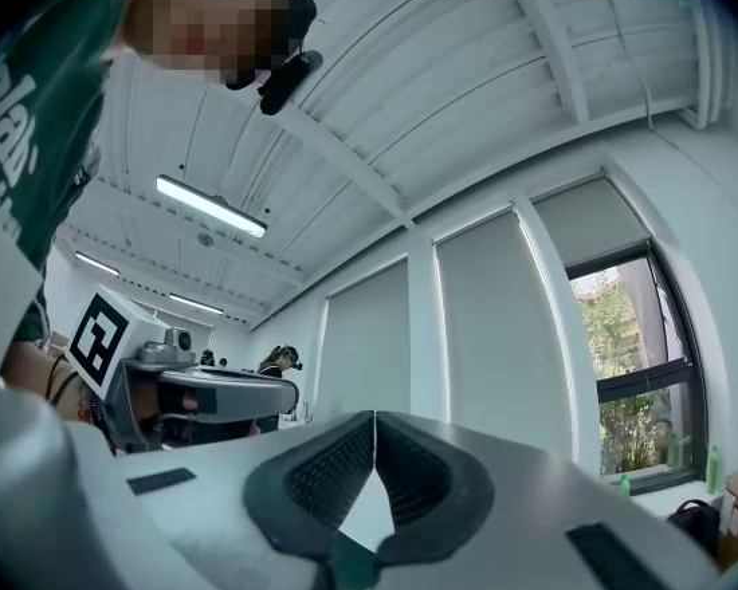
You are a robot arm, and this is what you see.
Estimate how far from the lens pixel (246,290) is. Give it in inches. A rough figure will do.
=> 136 inches.
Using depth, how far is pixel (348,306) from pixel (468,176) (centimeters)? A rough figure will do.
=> About 186 centimeters apart.
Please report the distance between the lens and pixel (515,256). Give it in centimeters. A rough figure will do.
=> About 125 centimeters.
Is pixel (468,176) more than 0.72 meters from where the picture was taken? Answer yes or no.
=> yes
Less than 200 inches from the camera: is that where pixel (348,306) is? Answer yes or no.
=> yes
